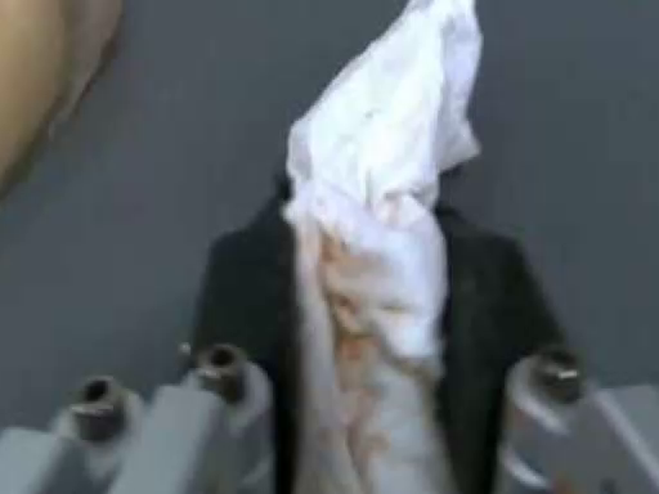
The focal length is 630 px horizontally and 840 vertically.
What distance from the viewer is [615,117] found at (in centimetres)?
15.1

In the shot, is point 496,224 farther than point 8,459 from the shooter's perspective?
Yes

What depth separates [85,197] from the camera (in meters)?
0.13

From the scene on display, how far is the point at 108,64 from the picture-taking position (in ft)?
0.50

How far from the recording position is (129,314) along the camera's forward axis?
117 mm

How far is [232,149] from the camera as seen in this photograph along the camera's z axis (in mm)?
139

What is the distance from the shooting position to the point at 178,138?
0.14m

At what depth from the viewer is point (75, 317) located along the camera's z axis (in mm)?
116

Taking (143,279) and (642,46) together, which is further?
(642,46)

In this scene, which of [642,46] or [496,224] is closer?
[496,224]

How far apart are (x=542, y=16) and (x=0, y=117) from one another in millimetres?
134

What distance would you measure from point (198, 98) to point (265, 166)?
0.077ft

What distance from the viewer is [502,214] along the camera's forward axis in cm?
13.5

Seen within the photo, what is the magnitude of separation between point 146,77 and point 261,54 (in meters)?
0.03

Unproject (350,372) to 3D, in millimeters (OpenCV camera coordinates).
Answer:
(3, 15, 102)

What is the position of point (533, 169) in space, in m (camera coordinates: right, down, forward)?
(0.045, -0.013, 0.141)

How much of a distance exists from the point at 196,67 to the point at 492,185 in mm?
73
